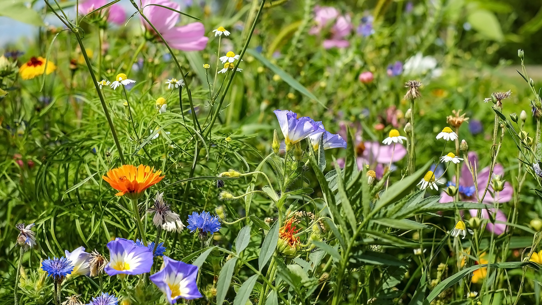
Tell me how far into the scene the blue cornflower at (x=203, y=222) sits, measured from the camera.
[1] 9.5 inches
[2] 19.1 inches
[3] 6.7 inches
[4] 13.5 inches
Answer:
2
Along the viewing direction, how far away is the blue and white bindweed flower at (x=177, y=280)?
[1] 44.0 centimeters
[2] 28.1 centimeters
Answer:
1
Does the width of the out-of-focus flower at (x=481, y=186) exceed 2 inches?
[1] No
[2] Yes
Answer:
2
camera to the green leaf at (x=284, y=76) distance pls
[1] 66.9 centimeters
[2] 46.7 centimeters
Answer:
1
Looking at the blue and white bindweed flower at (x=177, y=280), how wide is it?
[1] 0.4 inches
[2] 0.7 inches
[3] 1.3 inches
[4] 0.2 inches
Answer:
3
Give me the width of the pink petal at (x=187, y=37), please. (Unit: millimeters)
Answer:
26 millimeters
